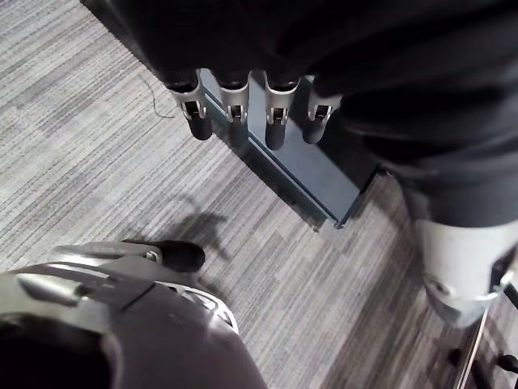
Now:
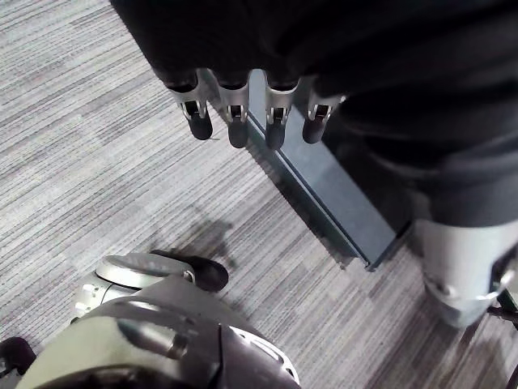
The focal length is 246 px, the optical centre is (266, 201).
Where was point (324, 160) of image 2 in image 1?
hidden
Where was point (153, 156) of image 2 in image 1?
[104, 143]
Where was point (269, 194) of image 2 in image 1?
[236, 168]
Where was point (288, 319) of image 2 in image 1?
[269, 286]
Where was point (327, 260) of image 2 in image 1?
[300, 225]
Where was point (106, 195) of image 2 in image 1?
[60, 190]
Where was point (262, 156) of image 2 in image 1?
[223, 131]
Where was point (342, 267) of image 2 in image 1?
[315, 230]
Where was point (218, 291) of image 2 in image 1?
[196, 270]
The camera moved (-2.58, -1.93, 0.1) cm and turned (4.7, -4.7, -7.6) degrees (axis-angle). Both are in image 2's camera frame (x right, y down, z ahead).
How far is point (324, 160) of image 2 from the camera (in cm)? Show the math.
Match in image 1: hidden, so can't triangulate
Estimated depth ≈ 52.0 cm
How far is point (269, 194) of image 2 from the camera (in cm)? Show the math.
Match in image 1: (236, 168)
Lens distortion: small
With the camera's turn undone = (236, 168) rotated by (-4.7, 4.7, 7.6) degrees = (260, 186)
Shift in x = 260 - 269 = -9 px, too small to triangulate
Estimated depth ≈ 62.5 cm
